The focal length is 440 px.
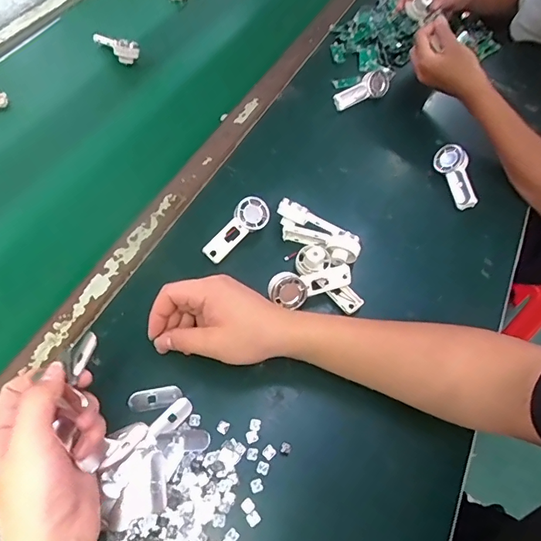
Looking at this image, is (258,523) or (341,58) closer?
(258,523)

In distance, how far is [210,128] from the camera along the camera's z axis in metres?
0.639

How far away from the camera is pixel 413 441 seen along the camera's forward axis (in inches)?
16.68

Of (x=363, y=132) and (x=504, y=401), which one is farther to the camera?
(x=363, y=132)

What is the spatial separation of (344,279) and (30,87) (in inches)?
21.51

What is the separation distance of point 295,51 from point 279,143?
0.213 m

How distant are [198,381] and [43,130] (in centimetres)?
47.6

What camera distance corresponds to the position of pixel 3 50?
2.249ft

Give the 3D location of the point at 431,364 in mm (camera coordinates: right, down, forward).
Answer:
(148, 86, 406)

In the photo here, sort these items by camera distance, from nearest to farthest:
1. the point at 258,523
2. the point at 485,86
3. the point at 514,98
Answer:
1. the point at 258,523
2. the point at 485,86
3. the point at 514,98

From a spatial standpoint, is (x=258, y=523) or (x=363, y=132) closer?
(x=258, y=523)

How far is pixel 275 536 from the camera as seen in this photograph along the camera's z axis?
0.377 meters

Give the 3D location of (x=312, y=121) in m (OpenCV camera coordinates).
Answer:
(0.062, -0.222, 0.657)

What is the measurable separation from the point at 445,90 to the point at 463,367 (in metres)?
0.427

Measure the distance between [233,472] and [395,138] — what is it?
20.00 inches

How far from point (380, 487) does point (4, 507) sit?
0.998 ft

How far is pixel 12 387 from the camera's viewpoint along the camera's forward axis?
0.354 metres

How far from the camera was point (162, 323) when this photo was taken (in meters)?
0.430

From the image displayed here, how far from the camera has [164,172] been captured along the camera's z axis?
662mm

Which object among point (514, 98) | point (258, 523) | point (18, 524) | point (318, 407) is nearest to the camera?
point (18, 524)

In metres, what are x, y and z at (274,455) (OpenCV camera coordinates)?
(0.003, 0.174, 0.412)

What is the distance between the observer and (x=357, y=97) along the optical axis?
0.641m

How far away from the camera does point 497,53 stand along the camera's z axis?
0.730m
